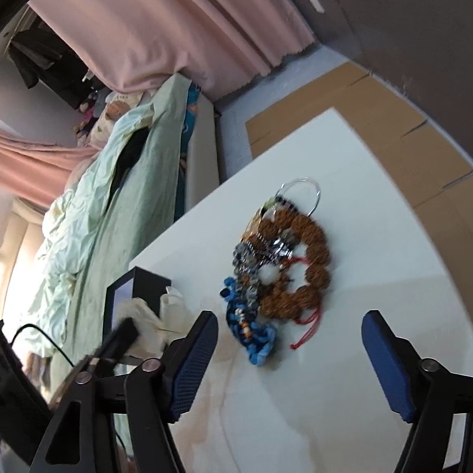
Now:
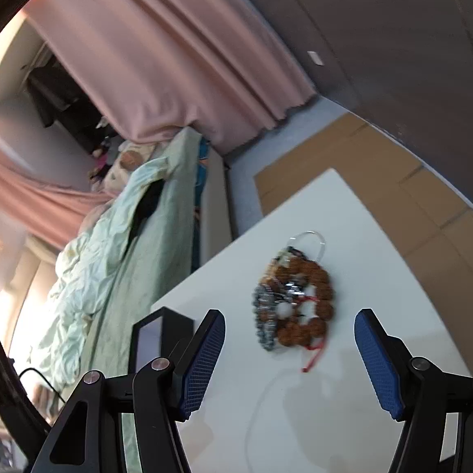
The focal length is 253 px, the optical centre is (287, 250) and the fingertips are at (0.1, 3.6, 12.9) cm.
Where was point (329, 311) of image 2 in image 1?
[323, 278]
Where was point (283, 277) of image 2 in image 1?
[269, 233]
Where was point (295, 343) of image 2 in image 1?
[281, 316]
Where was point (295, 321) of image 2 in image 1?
[281, 288]
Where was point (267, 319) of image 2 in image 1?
[248, 284]
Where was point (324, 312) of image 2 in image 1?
[317, 279]
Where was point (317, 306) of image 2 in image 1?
[308, 270]
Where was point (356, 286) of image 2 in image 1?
[357, 246]
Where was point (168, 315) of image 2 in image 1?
[139, 275]
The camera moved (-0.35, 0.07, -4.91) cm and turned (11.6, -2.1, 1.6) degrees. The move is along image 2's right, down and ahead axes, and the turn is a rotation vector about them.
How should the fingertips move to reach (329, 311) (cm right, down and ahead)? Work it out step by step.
Match in image 1: (323, 278)
Lens distortion: too large to triangulate
Estimated depth ~ 23.0 cm
Right of the camera ~ 3.9 cm
Down from the camera ~ 5.7 cm
From the fingertips = (right, down, depth) - fingertips = (3.9, 5.7, 23.0) - (0.1, 3.6, 12.9) = (3.8, 2.1, 10.1) cm
Would closing now pinch that exact spot? no
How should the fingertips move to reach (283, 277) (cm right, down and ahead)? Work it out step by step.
Match in image 1: (269, 233)
Lens distortion: small
With the camera's turn undone = (269, 233) rotated by (-11.6, 2.1, -1.6) degrees = (278, 285)
Shift in y = 285 - 277 = 8 px, too small to triangulate
Estimated depth ~ 27.4 cm
Right of the camera = (x - centre x) * depth / focal length = (283 - 287) * 27.4 / 253 = -0.4 cm
Down from the camera = (y - centre y) * depth / focal length = (277 - 250) * 27.4 / 253 = 2.9 cm
From the fingertips = (right, down, depth) - fingertips = (-0.4, 2.9, 27.4) - (0.1, 3.6, 12.9) = (-0.5, -0.7, 14.5) cm
Would closing now pinch that exact spot? no
